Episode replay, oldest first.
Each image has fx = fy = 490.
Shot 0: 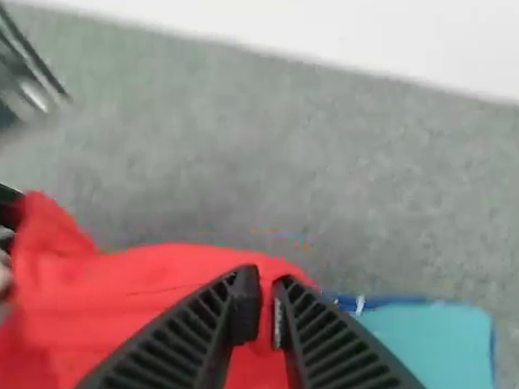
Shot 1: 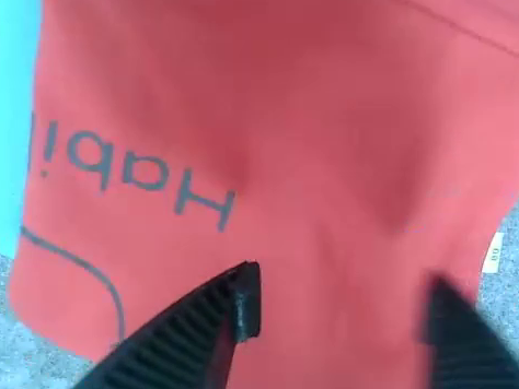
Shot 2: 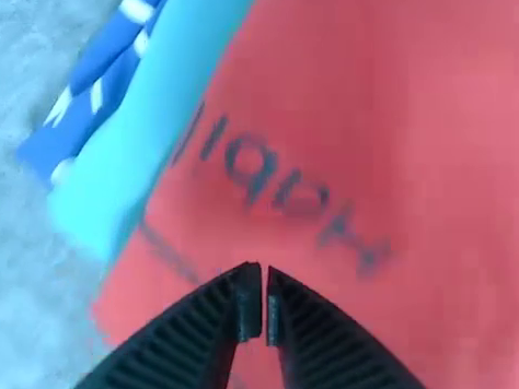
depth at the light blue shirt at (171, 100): 16 cm
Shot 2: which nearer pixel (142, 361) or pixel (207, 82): Pixel (142, 361)
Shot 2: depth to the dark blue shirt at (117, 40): 16 cm
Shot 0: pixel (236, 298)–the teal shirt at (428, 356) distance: 31 cm
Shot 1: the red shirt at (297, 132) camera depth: 16 cm
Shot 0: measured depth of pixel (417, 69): 57 cm
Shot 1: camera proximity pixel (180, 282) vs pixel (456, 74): Pixel (456, 74)
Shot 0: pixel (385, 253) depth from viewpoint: 45 cm
